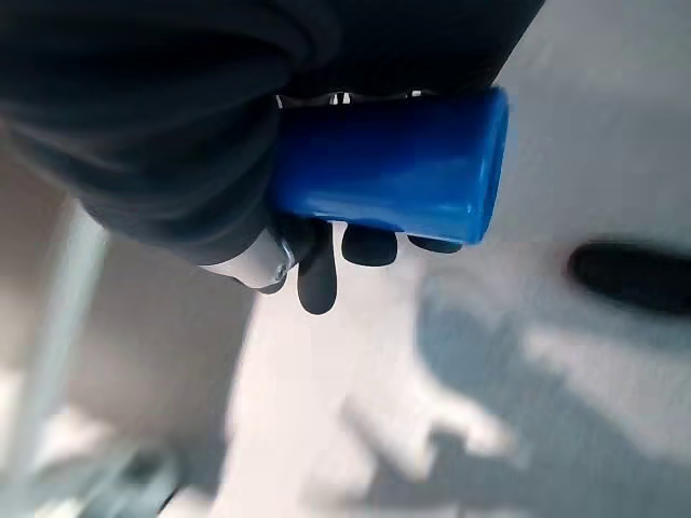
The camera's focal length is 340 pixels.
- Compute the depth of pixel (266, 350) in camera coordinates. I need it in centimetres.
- It's about 46.3 cm away.
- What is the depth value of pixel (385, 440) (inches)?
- Approximately 16.7 in.
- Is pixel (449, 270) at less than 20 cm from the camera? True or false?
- false
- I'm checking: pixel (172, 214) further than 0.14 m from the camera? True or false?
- false
